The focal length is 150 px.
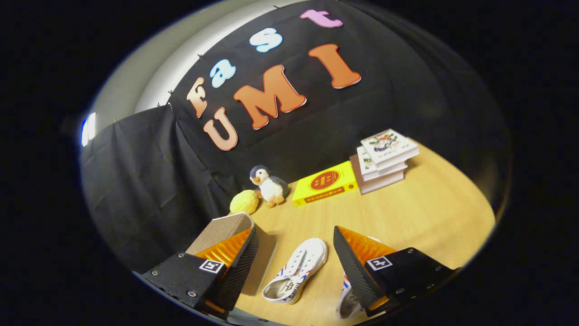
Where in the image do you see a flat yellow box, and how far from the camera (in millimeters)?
(324, 182), 572 millimeters

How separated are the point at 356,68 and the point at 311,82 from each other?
249 millimetres

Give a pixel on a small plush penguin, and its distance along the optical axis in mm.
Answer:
(269, 185), 670 mm

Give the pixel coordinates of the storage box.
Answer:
(225, 230)

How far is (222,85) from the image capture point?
0.74 meters

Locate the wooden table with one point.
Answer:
(420, 213)

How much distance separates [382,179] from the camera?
15.95 inches

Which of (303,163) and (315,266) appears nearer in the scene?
(315,266)

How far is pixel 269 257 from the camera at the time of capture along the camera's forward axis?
1.205ft

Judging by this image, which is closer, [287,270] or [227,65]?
[287,270]

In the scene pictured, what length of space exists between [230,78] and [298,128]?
58.9 centimetres

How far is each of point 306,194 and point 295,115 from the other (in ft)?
1.54

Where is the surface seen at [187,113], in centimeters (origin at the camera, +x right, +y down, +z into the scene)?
(-91.6, -54.1, 94.4)

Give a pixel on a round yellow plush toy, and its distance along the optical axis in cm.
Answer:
(244, 202), 69.1 cm

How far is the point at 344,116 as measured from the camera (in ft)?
2.16

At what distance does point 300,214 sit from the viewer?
0.52 meters

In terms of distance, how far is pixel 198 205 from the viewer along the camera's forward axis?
3.400 ft

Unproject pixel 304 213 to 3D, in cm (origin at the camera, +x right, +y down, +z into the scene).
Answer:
(3.8, 18.5, 51.0)

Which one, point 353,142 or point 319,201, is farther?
point 353,142

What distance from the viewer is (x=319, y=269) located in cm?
26.7

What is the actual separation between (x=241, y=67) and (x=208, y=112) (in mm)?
445

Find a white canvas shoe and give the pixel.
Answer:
[296, 271]

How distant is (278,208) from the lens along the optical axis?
0.63 metres
